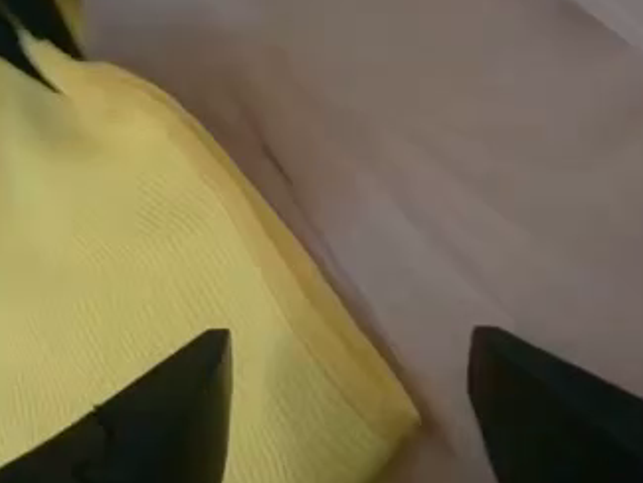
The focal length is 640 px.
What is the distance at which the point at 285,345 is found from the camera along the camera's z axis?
133 mm

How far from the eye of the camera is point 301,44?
0.148 metres

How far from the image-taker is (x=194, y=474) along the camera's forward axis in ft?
0.255

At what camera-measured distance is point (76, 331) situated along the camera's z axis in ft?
0.552

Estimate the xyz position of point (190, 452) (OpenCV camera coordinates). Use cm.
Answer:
(-1.6, 2.5, 7.6)

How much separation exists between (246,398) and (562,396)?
7.2 centimetres

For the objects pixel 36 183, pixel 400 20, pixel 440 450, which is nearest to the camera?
pixel 440 450

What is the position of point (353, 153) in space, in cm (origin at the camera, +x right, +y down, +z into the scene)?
(0.6, -1.8, 13.4)

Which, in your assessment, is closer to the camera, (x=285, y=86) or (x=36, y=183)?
(x=285, y=86)

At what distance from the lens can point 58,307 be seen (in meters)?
0.174

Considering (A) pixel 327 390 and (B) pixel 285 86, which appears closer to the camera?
(A) pixel 327 390

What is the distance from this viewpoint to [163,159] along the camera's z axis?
0.168 metres

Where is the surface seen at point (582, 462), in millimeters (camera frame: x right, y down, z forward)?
(30, 25, 74)

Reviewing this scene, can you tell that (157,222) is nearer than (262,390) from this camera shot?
No

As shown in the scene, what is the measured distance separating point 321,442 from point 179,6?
122mm

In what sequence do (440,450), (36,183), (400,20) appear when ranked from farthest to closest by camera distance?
(36,183) → (400,20) → (440,450)

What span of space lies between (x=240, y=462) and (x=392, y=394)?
0.115 ft

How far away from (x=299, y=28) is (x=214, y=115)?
3.0 centimetres

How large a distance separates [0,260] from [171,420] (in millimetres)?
146

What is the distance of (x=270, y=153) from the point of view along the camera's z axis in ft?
0.484

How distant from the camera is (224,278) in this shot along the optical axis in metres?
0.147

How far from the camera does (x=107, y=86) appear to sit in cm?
18.3

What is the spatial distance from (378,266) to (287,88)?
0.156 feet
